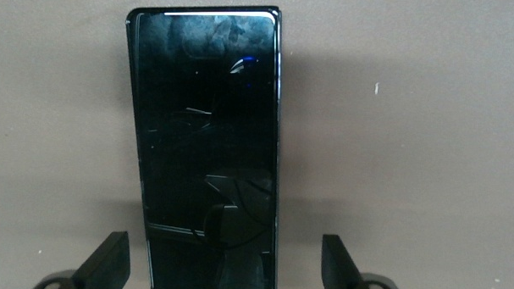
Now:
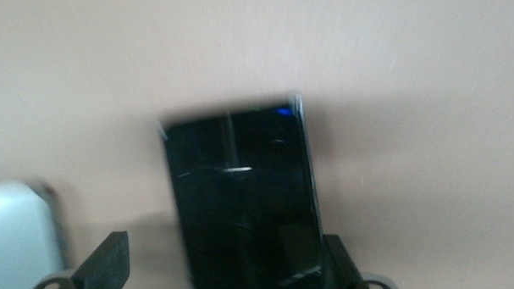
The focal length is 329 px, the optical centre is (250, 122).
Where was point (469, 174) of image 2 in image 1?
out of view
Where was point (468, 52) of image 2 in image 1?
out of view
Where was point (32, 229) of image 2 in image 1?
out of view
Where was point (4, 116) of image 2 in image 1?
out of view
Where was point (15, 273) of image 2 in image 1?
out of view
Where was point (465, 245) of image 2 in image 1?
out of view
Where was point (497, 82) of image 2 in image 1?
out of view
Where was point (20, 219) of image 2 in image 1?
out of view
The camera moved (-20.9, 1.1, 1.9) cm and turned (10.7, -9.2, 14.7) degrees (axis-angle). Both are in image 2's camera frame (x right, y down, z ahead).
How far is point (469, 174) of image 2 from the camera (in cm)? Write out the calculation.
In image 1: out of view, so can't triangulate
Depth by eye: about 16.2 cm
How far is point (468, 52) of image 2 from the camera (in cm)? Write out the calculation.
In image 1: out of view, so can't triangulate
Depth by eye: about 15.7 cm
